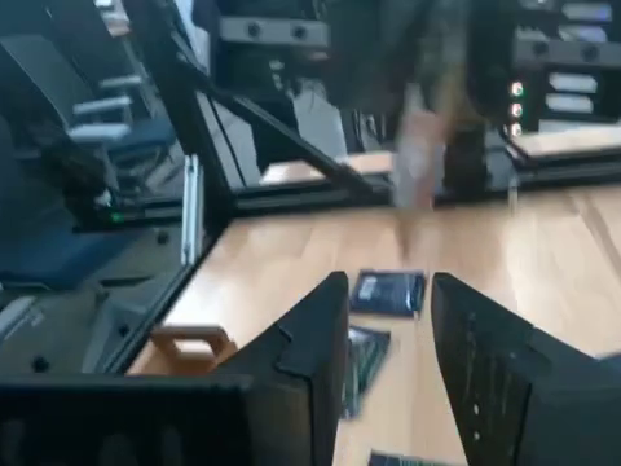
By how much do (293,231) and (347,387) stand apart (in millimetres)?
284

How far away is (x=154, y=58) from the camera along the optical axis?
1.777 feet

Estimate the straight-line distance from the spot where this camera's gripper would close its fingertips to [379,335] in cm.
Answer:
28.3

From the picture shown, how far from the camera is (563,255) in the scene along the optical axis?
409mm

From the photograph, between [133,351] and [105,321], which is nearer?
[133,351]

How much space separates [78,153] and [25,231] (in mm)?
1225

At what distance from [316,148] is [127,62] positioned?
291.2cm

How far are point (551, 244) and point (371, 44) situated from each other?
36.7 cm

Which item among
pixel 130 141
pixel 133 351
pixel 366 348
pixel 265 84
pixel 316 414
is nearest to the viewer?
pixel 316 414

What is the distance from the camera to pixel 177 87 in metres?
0.556

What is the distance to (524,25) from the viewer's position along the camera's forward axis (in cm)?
16.2

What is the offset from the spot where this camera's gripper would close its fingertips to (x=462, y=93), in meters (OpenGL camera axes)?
(0.039, 0.074, -0.053)

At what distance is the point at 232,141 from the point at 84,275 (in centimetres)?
105.2

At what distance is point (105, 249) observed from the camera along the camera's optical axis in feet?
4.955

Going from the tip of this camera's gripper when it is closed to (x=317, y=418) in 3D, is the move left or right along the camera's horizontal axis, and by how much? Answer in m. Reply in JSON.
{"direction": "left", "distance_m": 0.020}

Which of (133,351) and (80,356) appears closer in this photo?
(133,351)

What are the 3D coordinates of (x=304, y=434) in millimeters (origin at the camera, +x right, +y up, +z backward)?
(-1, -29, -60)

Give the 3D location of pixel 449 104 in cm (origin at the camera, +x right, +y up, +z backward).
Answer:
(5.3, 4.9, -15.6)

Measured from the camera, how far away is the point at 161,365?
37.6 centimetres

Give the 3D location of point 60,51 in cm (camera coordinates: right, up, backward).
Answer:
(-141.7, 103.6, -251.2)

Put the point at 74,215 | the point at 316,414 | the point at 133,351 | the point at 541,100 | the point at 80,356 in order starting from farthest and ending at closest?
the point at 80,356
the point at 74,215
the point at 133,351
the point at 541,100
the point at 316,414

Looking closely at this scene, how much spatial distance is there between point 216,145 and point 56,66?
7.910 feet

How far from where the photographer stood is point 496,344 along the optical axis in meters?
0.067

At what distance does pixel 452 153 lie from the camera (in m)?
0.524

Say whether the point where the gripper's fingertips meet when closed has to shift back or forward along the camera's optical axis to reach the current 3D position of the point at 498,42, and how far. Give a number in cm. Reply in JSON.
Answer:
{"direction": "forward", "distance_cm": 5.2}

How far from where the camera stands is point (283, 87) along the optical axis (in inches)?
7.70
